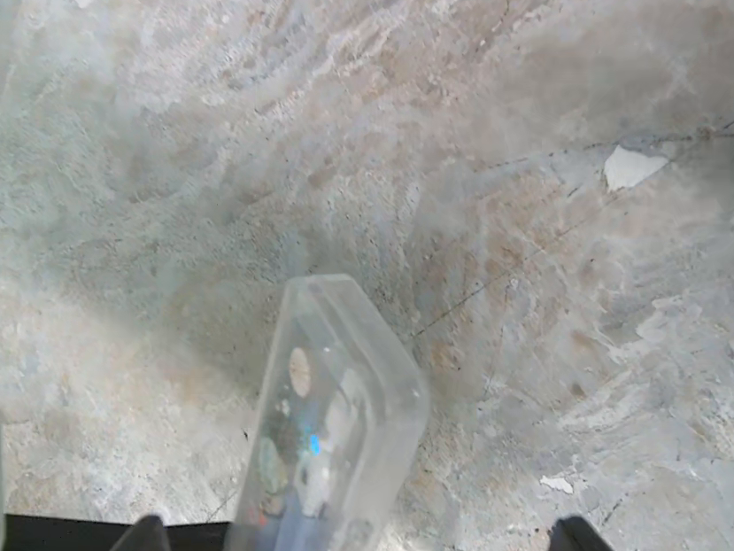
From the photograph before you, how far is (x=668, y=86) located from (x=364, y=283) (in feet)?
0.462

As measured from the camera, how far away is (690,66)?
0.215 metres

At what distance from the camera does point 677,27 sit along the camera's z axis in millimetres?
217

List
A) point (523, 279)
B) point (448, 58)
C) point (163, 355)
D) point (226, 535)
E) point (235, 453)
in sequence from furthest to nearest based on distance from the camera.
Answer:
point (163, 355)
point (235, 453)
point (448, 58)
point (523, 279)
point (226, 535)

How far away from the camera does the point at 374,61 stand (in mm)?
276

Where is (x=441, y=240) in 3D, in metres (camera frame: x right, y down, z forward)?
(0.032, -0.015, 0.255)

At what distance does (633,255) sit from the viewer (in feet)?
0.725

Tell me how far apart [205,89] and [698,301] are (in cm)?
25.8

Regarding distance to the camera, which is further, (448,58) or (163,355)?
(163,355)

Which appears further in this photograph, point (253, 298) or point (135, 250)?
point (135, 250)

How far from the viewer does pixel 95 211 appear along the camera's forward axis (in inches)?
14.25

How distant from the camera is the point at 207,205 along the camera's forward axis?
1.043ft

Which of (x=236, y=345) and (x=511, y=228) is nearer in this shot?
(x=511, y=228)

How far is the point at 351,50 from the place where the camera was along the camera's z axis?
282mm

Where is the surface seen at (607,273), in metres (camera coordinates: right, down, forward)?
(0.088, -0.002, 0.225)

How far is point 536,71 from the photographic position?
24.1cm

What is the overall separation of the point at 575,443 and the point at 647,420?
0.026 metres

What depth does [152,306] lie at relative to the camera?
331mm

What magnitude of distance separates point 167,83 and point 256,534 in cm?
25.4

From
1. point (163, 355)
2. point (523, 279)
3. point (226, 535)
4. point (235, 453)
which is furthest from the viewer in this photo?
point (163, 355)

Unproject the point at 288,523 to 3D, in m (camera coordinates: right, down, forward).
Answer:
(-0.021, 0.060, 0.163)

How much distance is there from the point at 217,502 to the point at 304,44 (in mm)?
217
